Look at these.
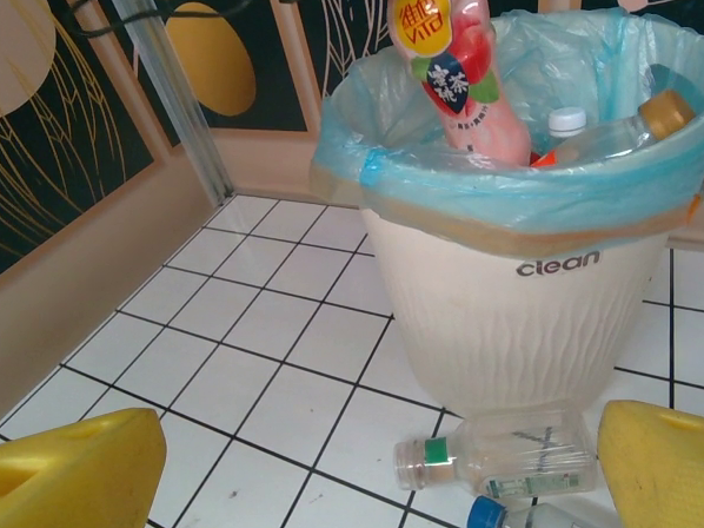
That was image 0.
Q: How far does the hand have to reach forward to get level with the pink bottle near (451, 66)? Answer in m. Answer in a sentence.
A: Counting only the direction the gripper points, the pink bottle near (451, 66) is ahead of the jaw tips by 0.255 meters.
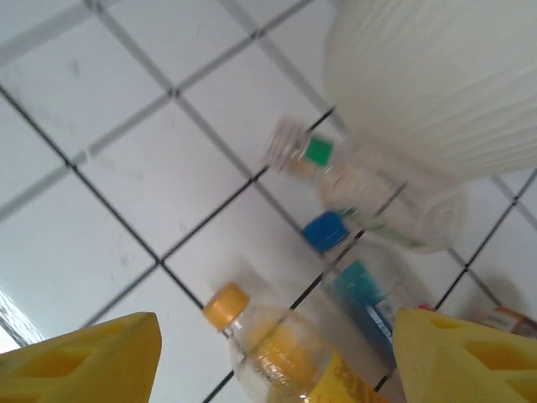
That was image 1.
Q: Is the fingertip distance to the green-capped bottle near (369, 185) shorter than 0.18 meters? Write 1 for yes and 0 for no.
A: 0
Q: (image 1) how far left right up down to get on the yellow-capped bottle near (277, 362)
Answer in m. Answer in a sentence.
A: Lining the jaws up with the yellow-capped bottle near (277, 362) requires a translation of 0.003 meters right and 0.112 meters down.
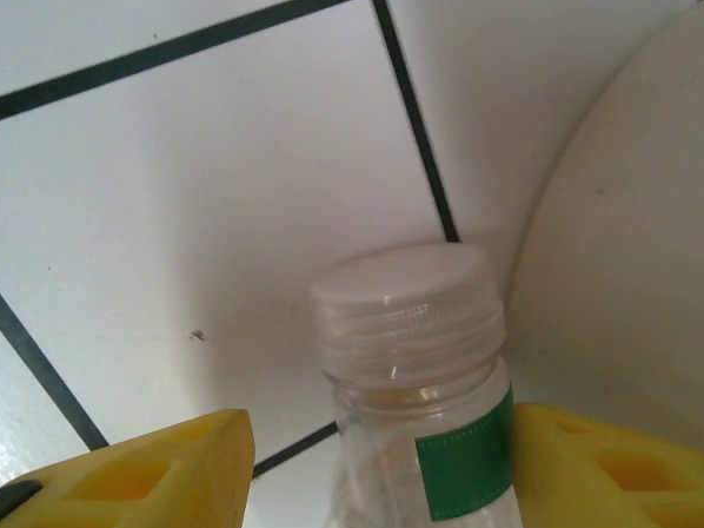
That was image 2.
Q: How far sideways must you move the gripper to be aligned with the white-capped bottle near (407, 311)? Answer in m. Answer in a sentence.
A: The lateral move that lines the hand up with the white-capped bottle near (407, 311) is 0.006 meters right.
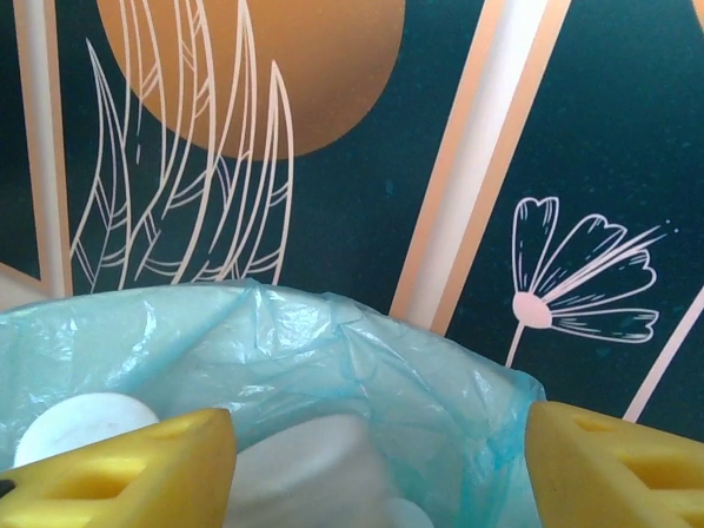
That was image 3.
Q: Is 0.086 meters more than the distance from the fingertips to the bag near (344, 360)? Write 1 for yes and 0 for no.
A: 0
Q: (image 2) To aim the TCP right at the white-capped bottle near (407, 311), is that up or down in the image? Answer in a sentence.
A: Pointing the TCP at the white-capped bottle near (407, 311) means moving it in the image up.
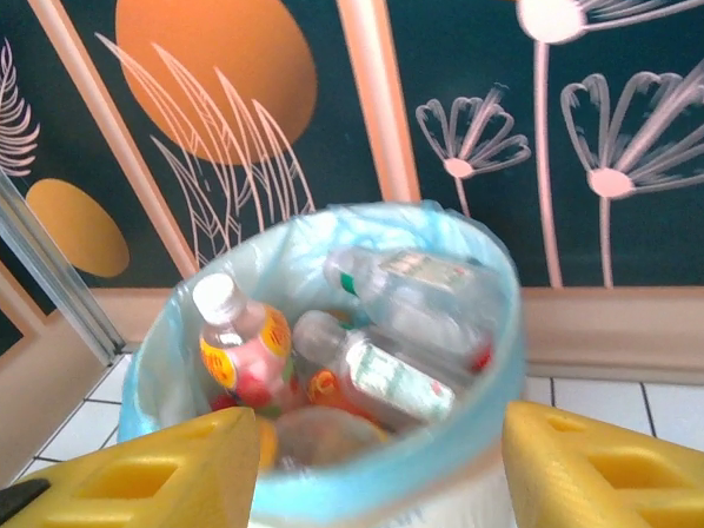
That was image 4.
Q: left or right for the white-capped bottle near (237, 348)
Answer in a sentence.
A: To line up with the white-capped bottle near (237, 348), the gripper must shift left.
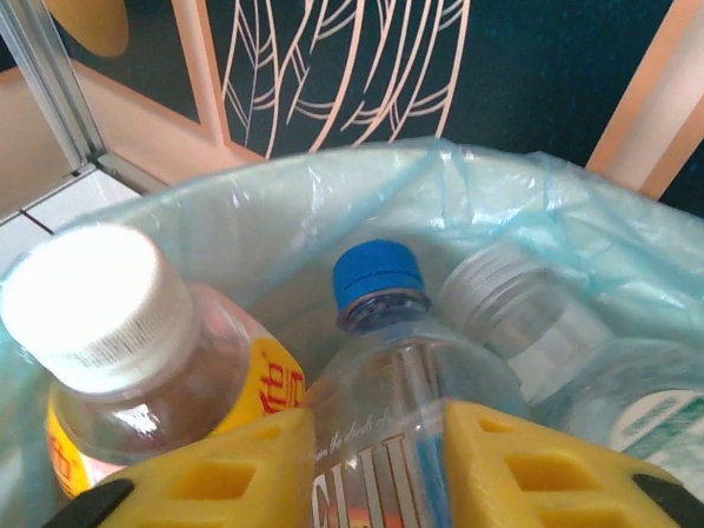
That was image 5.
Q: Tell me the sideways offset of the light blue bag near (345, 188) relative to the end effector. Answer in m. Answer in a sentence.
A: For the fingers to line up with the light blue bag near (345, 188), the hand should shift 0.010 meters left.
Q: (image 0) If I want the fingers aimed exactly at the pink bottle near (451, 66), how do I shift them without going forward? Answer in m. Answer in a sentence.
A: The alignment correction needed for the pink bottle near (451, 66) in the gripper's own frame is 0.051 meters right and 0.050 meters up.
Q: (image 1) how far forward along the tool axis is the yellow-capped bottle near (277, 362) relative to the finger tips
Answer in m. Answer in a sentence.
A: The axial distance from the jaws to the yellow-capped bottle near (277, 362) is 0.076 meters.
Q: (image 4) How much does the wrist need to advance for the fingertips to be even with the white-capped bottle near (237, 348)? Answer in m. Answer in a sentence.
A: Ignoring sideways offset, the white-capped bottle near (237, 348) is ahead of the fingertips along the gripper's axis by 0.199 meters.
